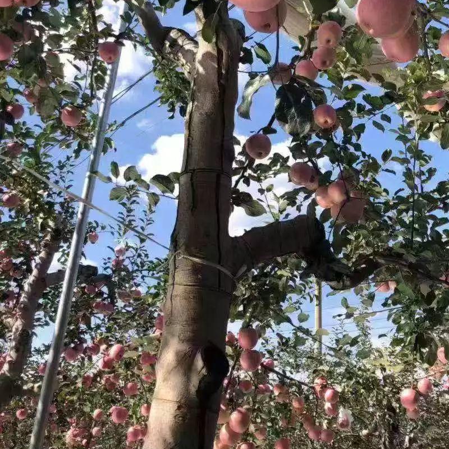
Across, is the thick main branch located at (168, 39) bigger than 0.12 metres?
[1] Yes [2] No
[2] No
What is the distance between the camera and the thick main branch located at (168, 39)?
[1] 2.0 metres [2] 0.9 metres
[1] 2.0 metres
